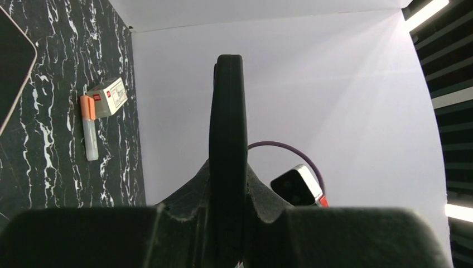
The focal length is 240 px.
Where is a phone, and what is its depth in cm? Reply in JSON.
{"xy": [18, 54], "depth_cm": 28.7}
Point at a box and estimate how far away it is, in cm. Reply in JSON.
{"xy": [107, 93], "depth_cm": 46.9}
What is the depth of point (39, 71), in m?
0.34
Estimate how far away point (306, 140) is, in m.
0.79
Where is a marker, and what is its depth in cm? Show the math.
Position in the image: (87, 105)
Endpoints: (86, 96), (93, 159)
Size in pixels = √((93 − 86)² + (159 − 96)²) = 63 px
Physical size ≈ 11.4 cm
Depth = focal length × physical size ÷ size in pixels = 240 × 11.4 ÷ 63 = 43.4 cm
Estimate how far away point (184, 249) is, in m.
0.05
